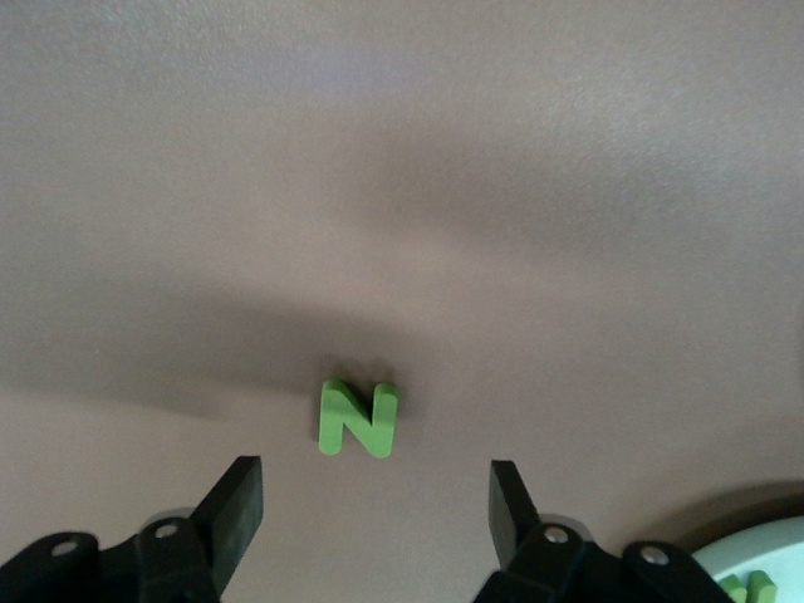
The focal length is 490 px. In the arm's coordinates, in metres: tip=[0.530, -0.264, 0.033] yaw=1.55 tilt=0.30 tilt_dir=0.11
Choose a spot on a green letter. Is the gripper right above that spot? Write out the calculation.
Green letter: at (342, 408)
Where the gripper would land: (376, 431)
Gap right in the image: about -0.013 m
Gap up in the image: about 0.012 m
Image right, in the arm's axes = (cos(yaw), sin(yaw)) = (cos(1.55), sin(1.55)) = (0.021, 1.000)
Image up, in the arm's axes = (-sin(yaw), cos(yaw)) = (-1.000, 0.021)
Move = gap right * image right + gap up * image up = -0.013 * (0.021, 1.000) + 0.012 * (-1.000, 0.021) = (-0.012, -0.013) m
New position = tip + move = (0.530, -0.264) + (-0.012, -0.013) = (0.518, -0.277) m
Distance to move = sqrt((-0.012)^2 + (-0.013)^2) = 0.018 m
Lined up (within 0.02 m)? 0.018 < 0.02, so yes
